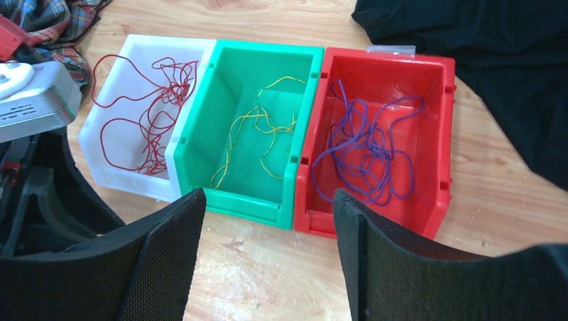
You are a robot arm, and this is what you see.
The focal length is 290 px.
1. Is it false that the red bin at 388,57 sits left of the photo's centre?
yes
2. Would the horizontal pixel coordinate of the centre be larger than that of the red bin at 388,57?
no
